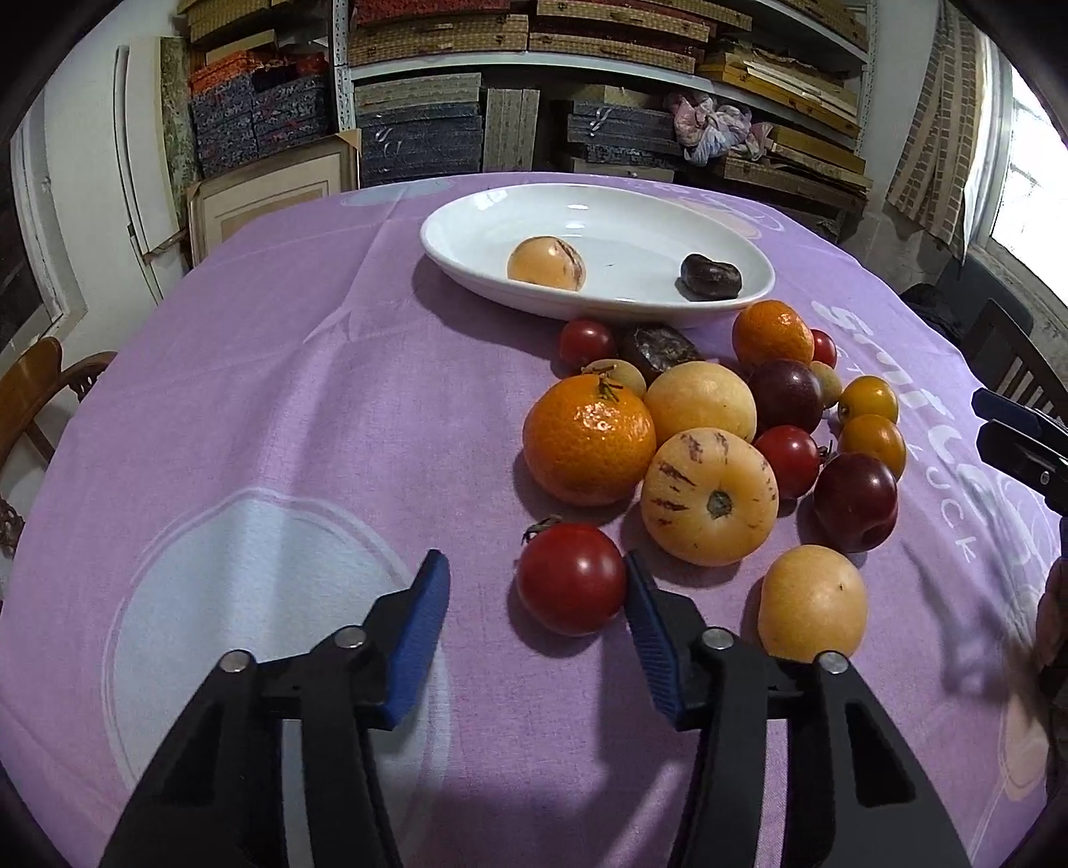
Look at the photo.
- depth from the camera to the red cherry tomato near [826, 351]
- 19.6 cm.
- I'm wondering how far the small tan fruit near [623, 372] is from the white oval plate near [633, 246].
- 21.1 cm.
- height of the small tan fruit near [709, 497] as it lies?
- 4.2 cm.
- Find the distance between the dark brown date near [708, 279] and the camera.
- 23.1 cm.
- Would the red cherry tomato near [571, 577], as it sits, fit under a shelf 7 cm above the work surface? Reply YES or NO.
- YES.
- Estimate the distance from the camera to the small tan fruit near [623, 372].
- 16.5 cm.
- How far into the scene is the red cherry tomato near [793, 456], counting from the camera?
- 13.7 cm.
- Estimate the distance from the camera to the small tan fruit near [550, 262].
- 20.6 cm.
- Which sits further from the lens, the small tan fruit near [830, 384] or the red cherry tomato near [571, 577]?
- The small tan fruit.
